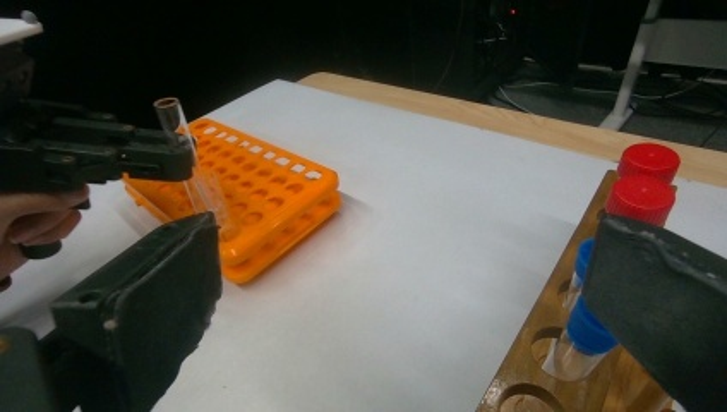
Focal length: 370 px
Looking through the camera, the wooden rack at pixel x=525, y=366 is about 14 cm away.
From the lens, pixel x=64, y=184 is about 22 cm away.
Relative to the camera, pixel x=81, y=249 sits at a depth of 37 cm.
